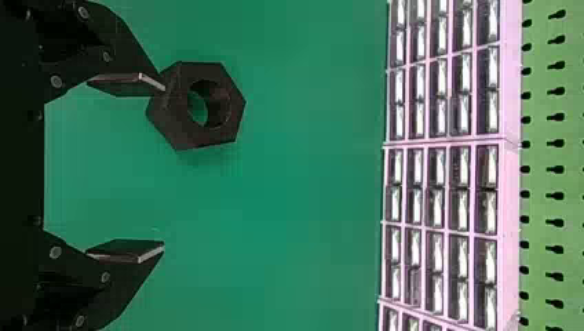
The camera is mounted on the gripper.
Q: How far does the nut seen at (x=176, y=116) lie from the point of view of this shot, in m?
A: 0.285 metres
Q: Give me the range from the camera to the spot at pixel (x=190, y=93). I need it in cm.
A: 34.5 centimetres
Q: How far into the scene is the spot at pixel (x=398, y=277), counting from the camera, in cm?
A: 60.3 centimetres
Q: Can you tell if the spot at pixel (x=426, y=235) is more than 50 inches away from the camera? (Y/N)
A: N
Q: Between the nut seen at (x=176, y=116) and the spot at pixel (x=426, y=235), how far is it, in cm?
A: 49.8 centimetres
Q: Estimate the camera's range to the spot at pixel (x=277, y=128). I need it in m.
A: 0.437 metres
